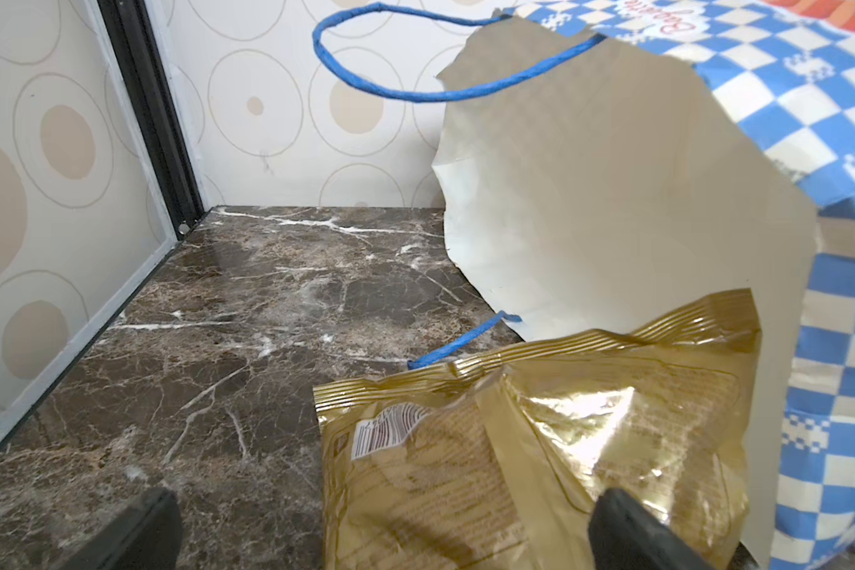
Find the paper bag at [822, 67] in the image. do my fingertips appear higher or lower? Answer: The fingertips are lower in the image.
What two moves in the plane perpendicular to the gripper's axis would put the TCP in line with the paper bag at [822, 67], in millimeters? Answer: You'd move 137 millimeters to the right and 83 millimeters up.
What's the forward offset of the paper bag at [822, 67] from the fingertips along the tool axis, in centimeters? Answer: 8 centimeters.
